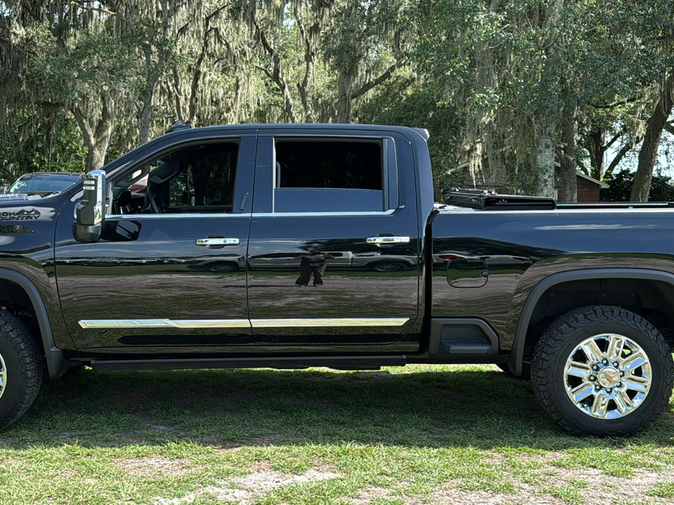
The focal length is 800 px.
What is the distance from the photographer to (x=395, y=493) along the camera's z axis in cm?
404

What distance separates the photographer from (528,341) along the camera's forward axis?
540 cm

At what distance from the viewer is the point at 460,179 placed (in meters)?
29.9

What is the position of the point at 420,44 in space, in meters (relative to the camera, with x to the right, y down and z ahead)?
(2.08, -5.15, 19.91)

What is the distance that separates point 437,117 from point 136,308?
2663 cm

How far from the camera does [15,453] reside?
181 inches

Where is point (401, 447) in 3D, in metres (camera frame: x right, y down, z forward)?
(0.38, 1.16, 4.76)

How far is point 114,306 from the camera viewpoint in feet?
15.9

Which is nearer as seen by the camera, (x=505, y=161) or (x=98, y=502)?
(x=98, y=502)

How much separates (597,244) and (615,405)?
1.01 meters

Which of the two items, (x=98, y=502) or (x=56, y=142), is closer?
(x=98, y=502)

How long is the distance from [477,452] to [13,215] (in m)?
3.15

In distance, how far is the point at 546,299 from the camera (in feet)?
16.9

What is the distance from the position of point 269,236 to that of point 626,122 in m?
29.1

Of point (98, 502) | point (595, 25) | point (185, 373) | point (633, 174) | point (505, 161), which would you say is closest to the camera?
point (98, 502)

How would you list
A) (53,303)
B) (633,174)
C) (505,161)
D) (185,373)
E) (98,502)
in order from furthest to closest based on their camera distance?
(633,174), (505,161), (185,373), (53,303), (98,502)

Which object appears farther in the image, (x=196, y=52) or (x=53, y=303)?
(x=196, y=52)

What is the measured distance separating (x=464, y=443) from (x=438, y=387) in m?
1.46

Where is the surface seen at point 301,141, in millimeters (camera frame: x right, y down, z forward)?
(-230, -714, 5164)

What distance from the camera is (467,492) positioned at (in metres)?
4.08

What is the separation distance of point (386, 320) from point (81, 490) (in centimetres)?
199

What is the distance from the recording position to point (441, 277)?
4880 mm

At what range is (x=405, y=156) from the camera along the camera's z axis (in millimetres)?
5130
